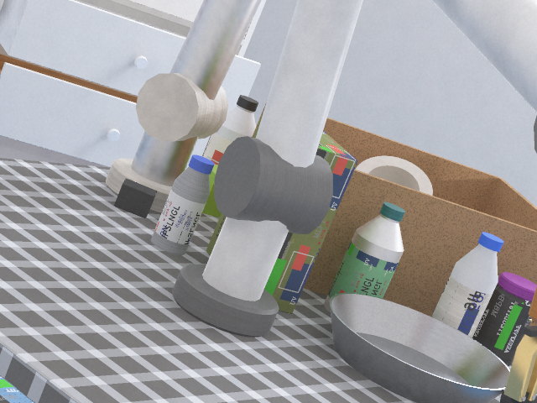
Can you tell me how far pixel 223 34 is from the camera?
2113 mm

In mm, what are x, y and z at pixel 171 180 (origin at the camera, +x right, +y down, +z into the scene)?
(-131, -28, 2172)

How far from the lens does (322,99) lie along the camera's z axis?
179.1 centimetres

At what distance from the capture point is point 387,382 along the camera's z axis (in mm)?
1835

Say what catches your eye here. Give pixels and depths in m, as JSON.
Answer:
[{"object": "jar", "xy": [506, 316], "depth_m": 2.084}, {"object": "bottle", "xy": [470, 286], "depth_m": 2.027}]

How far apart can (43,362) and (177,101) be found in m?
0.677

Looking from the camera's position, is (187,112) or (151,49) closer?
(187,112)

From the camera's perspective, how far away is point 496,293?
6.870 feet

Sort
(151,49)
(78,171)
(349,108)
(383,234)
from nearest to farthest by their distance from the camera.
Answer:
1. (383,234)
2. (78,171)
3. (151,49)
4. (349,108)

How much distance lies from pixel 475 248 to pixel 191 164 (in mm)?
377

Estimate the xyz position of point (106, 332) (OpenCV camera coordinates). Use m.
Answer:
(-0.166, 0.135, 1.655)

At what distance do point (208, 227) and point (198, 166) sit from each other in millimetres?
215

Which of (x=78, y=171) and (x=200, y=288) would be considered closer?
(x=200, y=288)

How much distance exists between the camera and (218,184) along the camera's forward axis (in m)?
1.826

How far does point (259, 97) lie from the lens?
18.605 ft

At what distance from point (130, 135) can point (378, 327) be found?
1552 mm

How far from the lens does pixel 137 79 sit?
3.437 meters

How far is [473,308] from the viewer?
2.035 meters
